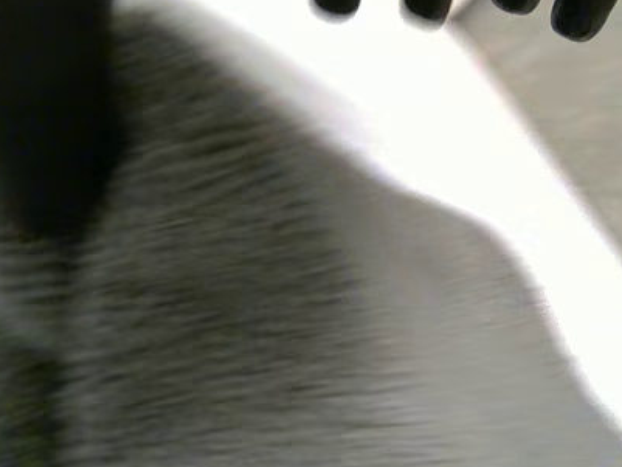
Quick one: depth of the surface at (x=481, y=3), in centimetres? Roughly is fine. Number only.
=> 85
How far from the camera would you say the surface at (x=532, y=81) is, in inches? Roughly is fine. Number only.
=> 30
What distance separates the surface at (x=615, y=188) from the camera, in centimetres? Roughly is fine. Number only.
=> 67
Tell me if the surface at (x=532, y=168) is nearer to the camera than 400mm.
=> no
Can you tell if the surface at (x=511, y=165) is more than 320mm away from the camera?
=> yes
